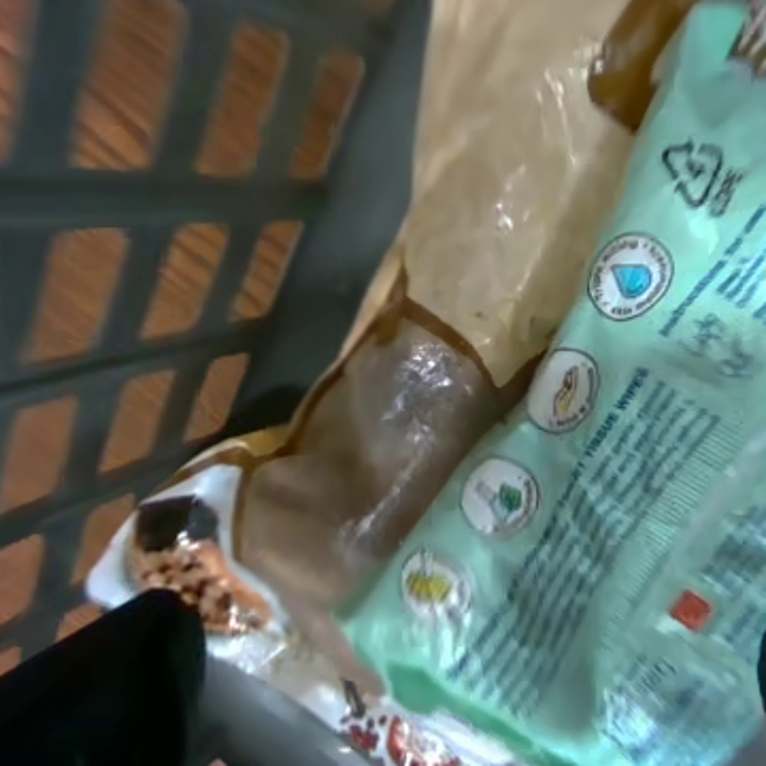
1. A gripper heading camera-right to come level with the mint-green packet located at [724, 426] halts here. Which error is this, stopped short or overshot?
stopped short
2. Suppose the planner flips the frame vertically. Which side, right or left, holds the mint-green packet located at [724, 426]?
right
